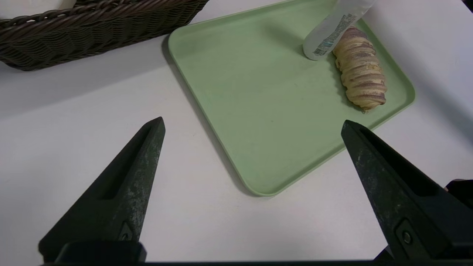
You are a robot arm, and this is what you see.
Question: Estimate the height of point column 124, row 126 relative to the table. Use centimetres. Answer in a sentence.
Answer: It's 0.0 centimeters up.

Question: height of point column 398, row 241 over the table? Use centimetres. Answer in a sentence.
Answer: Its height is 21.9 centimeters.

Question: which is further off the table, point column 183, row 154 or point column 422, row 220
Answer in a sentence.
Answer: Point column 422, row 220 is higher.

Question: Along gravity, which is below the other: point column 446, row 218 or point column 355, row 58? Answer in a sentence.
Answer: Point column 355, row 58 is lower.

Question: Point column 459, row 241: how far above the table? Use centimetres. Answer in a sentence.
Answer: Its height is 24.1 centimeters.

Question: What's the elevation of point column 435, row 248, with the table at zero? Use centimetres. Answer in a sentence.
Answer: Its height is 23.5 centimeters.

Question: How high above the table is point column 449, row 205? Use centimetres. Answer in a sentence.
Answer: It's 23.6 centimeters up.

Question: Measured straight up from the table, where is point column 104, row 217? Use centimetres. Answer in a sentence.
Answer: Its height is 21.4 centimeters.

